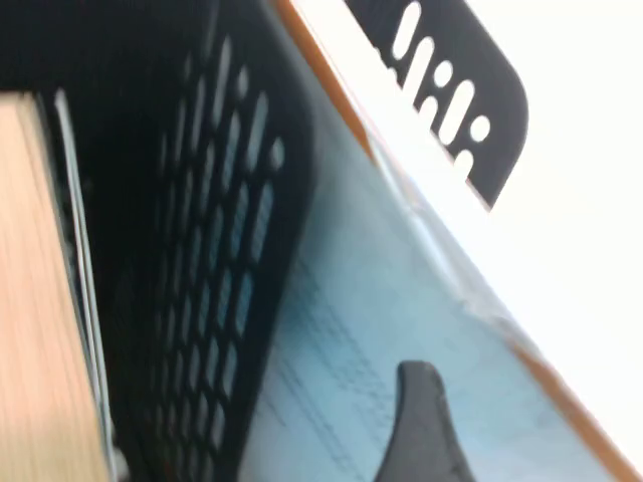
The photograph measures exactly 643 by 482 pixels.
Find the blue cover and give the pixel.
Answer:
[342,381]

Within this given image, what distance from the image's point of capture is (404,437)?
0.271 ft

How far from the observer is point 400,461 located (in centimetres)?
7.7

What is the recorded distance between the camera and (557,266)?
0.671 meters

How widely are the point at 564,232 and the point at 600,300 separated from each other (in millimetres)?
91

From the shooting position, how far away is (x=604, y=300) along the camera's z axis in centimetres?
67.3

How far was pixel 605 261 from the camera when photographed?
0.721 metres

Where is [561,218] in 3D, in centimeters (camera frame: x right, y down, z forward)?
(29.0, -3.7, 72.8)

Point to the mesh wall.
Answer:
[200, 302]

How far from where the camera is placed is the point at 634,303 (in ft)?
2.285

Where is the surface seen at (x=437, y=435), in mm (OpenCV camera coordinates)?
(16, 25, 83)

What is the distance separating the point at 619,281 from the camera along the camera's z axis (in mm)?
709

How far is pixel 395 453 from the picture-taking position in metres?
0.079
